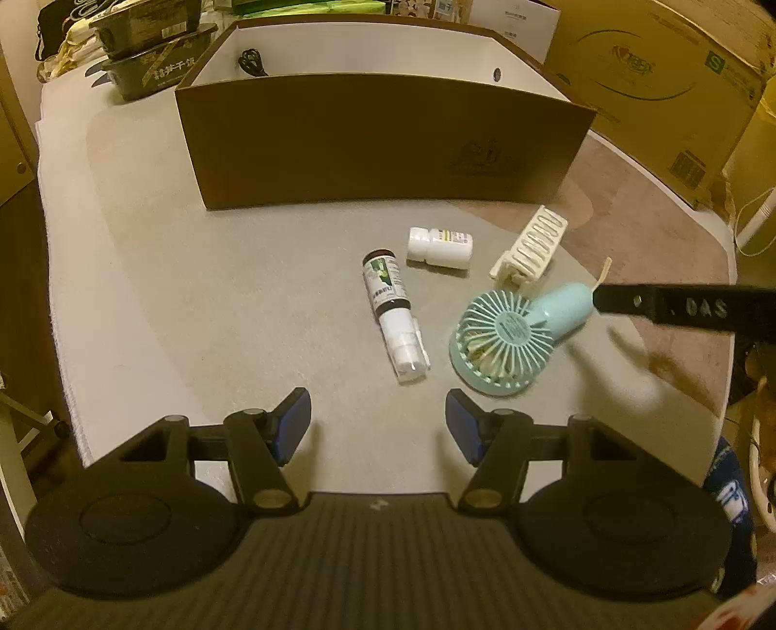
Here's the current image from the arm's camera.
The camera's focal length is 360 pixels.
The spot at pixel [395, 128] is 7.5 cm above the work surface.
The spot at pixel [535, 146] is 6.9 cm above the work surface.
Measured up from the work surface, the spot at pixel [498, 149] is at 6.1 cm.
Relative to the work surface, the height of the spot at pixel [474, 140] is 6.8 cm.
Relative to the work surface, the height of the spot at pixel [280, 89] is 11.0 cm.
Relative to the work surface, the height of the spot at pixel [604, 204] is 0.0 cm.
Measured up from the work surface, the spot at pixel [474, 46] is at 8.7 cm.
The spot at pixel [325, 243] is 0.0 cm above the work surface.
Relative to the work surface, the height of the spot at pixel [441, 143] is 6.3 cm.
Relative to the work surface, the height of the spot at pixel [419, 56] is 6.1 cm.
